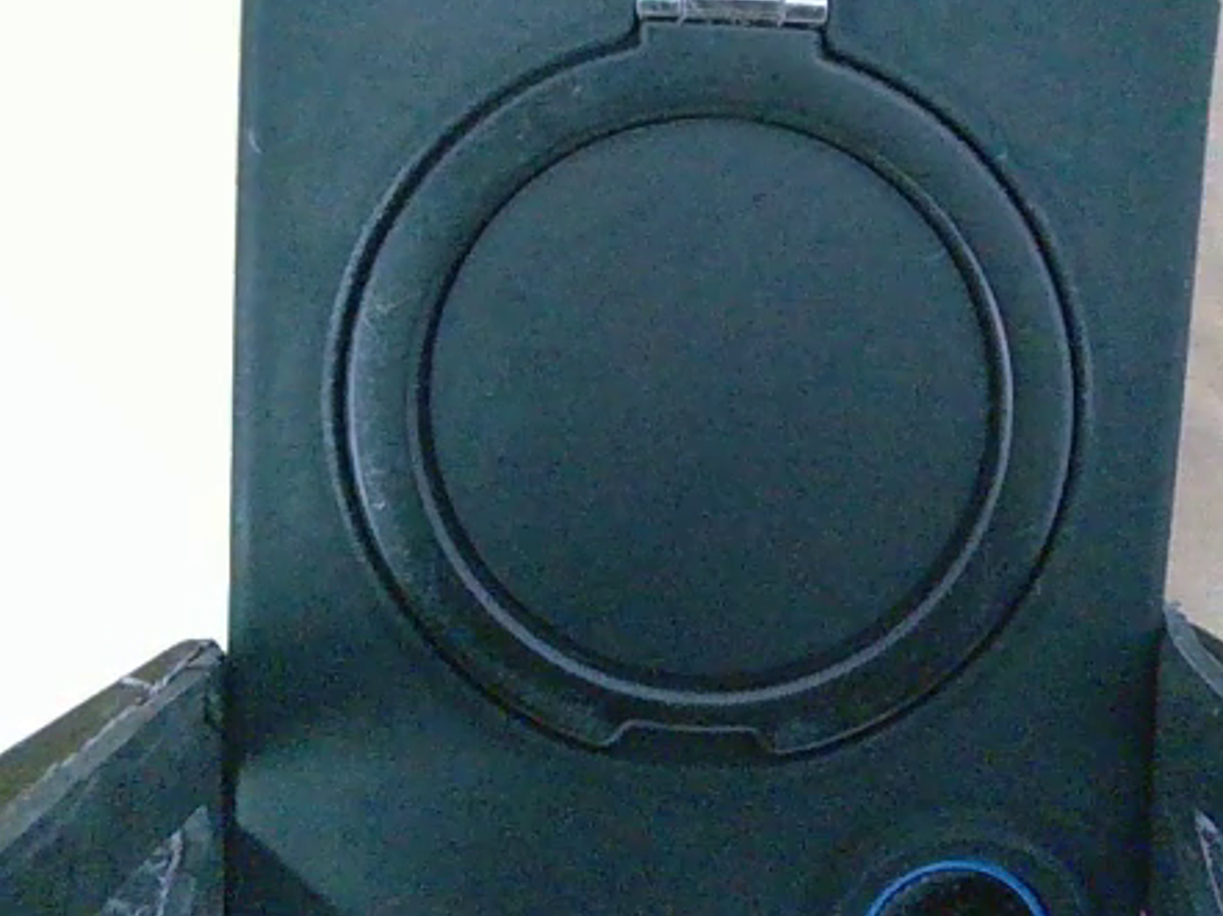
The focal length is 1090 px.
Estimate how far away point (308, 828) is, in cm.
8.8
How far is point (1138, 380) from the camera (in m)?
0.087
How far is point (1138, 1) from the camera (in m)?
0.085
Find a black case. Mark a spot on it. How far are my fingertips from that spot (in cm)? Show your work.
Where the fingertips would meet: pixel (685, 694), depth ≈ 9.6 cm
Black case: pixel (709, 374), depth ≈ 8.6 cm
Forward = object depth − fingertip depth = 8.6 − 9.6 = -1.0 cm
Right of the fingertips ≈ 0.2 cm
Down from the fingertips ≈ -2.9 cm
Straight-line distance = √(forward² + right² + down²) = √((-1.0)² + 0.2² + (-2.9)²) = 3.1 cm
